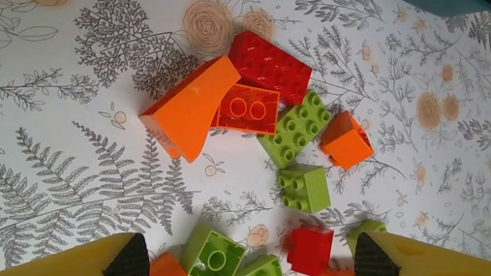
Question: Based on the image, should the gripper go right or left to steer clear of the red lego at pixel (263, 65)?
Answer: left

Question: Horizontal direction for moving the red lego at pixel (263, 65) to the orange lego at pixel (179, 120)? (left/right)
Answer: left

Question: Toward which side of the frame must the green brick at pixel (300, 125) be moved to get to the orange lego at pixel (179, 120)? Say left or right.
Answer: left

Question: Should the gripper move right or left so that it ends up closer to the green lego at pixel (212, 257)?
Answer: left

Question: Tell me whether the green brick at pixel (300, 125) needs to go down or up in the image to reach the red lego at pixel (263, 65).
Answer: up

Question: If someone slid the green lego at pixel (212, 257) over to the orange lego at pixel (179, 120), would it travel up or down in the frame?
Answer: up

